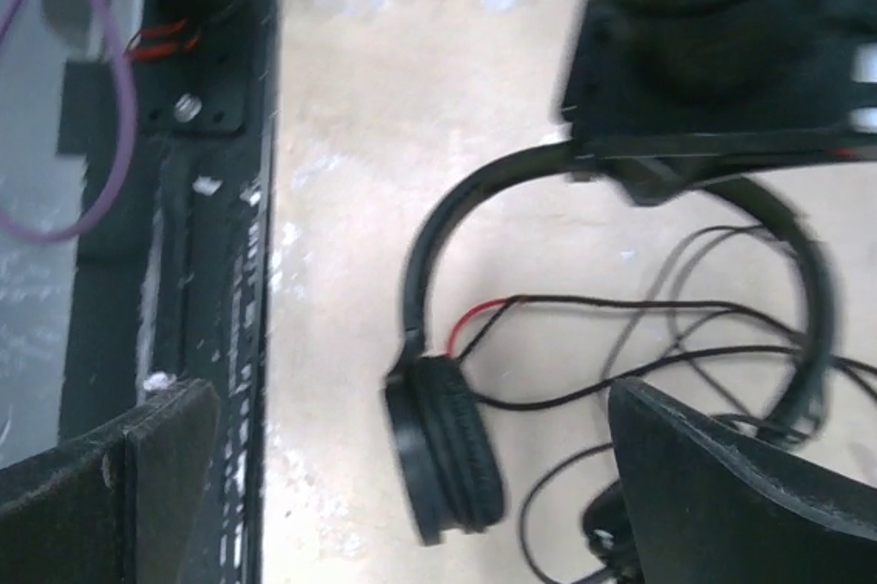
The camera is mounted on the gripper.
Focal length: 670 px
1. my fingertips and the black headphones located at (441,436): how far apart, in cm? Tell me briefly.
roughly 8.5 centimeters
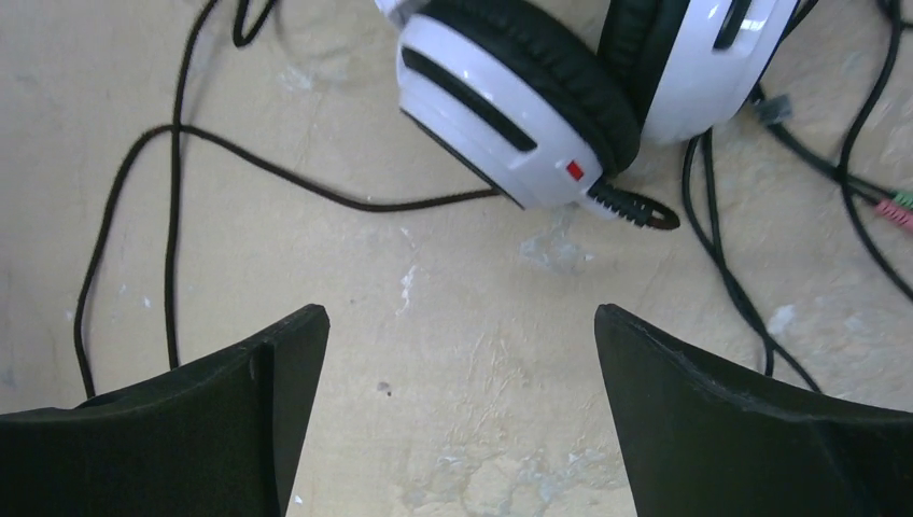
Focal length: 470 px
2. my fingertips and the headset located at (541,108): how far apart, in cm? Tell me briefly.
roughly 7.0 centimeters
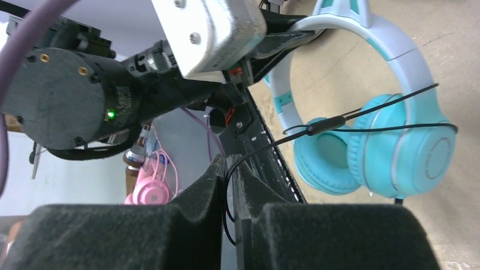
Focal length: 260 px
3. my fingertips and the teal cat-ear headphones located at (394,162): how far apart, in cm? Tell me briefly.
roughly 12.9 centimeters
